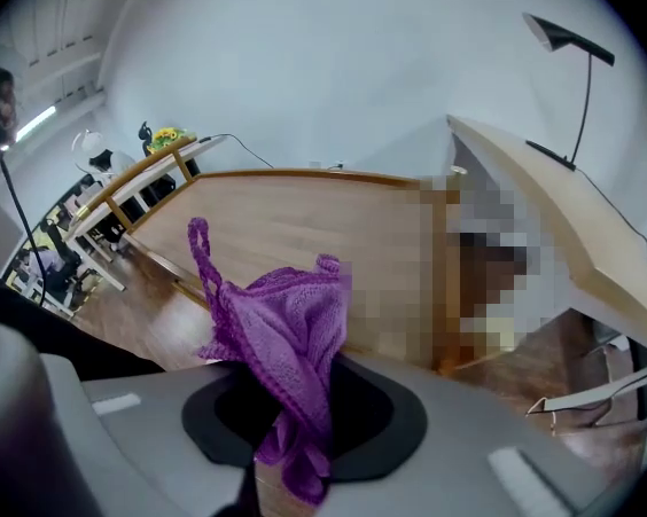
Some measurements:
pixel <439, 181> vs pixel <425, 203> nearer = Pixel <425, 203>.
pixel <172, 174>/pixel <395, 196> closer to camera = Pixel <395, 196>.
farther from lens, pixel <422, 248> or pixel <285, 360> = Pixel <422, 248>.
